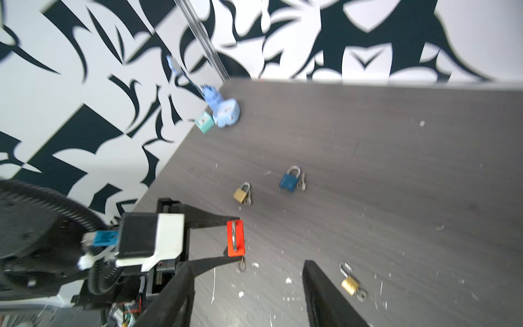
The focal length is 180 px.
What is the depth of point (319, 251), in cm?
36.3
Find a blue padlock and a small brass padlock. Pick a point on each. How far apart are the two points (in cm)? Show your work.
Blue padlock: pixel (289, 181), depth ≈ 44.9 cm
Small brass padlock: pixel (351, 285), depth ≈ 31.1 cm
Gap in the image plane ≈ 17.3 cm
Depth gap = 44.9 − 31.1 = 13.8 cm
Straight-line distance = √(gap in the image plane² + depth gap²) = √(17.3² + 13.8²) = 22.1 cm
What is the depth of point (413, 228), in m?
0.321
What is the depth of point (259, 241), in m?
0.423
